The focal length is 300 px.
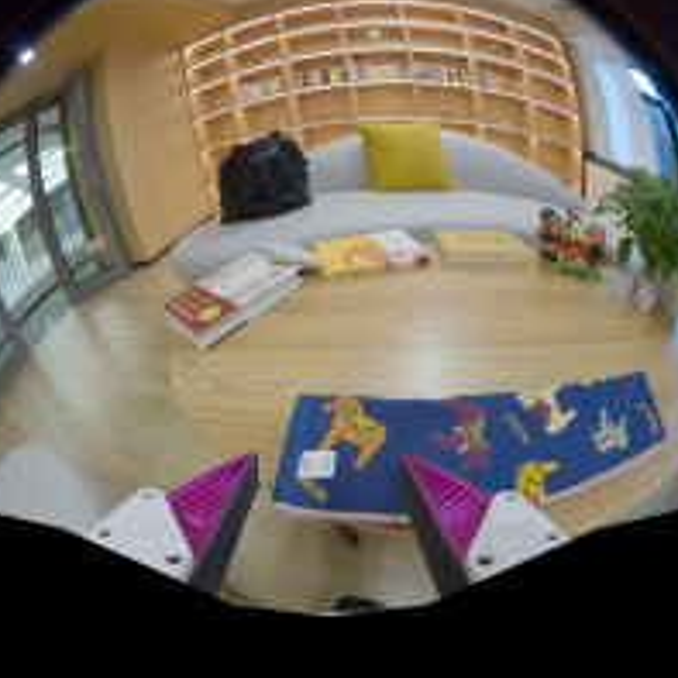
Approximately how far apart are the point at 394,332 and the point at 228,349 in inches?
9.08

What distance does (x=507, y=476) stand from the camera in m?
0.22

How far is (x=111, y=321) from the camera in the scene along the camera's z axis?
1.52 m

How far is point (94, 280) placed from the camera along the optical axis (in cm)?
191.9

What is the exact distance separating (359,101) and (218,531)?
122.08 inches

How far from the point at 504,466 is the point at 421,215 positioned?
905mm

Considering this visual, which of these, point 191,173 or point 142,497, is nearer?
point 142,497

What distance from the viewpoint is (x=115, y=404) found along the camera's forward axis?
3.213 ft

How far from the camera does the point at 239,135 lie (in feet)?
7.72

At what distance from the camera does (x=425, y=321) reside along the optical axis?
1.342 ft

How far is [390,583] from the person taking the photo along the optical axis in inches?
19.41

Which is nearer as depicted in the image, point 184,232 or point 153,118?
point 153,118

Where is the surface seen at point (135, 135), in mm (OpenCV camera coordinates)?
(-1635, -1672, 1555)

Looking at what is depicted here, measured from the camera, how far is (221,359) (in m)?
0.39

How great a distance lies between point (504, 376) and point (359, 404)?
0.17m

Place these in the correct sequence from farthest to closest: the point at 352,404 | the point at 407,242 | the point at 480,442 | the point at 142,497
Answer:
the point at 407,242 > the point at 352,404 > the point at 480,442 > the point at 142,497

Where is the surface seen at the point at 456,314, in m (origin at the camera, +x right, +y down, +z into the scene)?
(0.170, -0.035, 0.414)

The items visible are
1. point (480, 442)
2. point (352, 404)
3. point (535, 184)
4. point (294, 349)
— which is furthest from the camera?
point (535, 184)

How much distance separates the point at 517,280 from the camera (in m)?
0.47

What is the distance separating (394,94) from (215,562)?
3.13 meters

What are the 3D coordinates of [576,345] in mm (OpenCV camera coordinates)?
(346, 8, 334)

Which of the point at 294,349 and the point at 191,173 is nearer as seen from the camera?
the point at 294,349

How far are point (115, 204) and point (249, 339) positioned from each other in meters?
2.40
